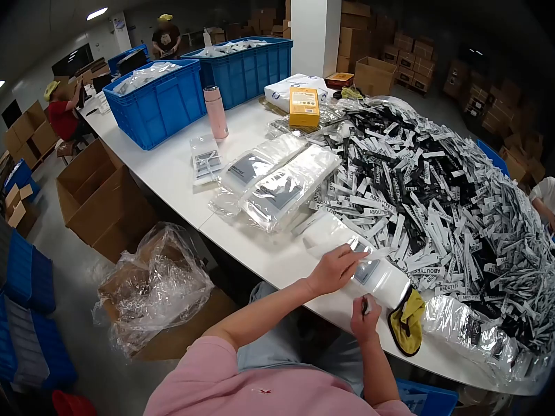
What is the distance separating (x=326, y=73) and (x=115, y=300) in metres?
3.12

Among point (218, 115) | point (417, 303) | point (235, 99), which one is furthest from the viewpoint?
point (235, 99)

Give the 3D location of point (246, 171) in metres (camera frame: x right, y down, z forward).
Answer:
(-0.090, -0.107, 0.616)

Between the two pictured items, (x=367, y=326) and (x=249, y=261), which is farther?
(x=249, y=261)

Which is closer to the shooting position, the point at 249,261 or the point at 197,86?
the point at 249,261

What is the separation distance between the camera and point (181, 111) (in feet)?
2.89

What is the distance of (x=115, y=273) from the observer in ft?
2.12

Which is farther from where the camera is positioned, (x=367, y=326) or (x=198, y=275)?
(x=198, y=275)

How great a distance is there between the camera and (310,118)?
2.686 ft

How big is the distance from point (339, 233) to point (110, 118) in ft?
5.92

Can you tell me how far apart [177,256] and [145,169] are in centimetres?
41.5

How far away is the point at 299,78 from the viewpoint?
1059 millimetres

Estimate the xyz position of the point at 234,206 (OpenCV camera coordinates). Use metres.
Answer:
(-0.130, -0.005, 0.631)

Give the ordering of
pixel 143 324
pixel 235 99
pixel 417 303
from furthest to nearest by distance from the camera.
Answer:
pixel 235 99 → pixel 143 324 → pixel 417 303

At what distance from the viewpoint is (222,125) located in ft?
2.74

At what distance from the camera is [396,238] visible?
55.7 cm

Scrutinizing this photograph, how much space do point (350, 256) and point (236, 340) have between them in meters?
0.27

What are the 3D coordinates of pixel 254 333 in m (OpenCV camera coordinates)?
(-0.040, 0.227, 0.335)

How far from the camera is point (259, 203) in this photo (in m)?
0.56

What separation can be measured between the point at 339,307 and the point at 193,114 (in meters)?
1.04

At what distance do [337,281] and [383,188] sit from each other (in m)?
0.40

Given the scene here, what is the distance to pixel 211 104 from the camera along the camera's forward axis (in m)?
0.76

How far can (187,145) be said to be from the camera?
824 millimetres
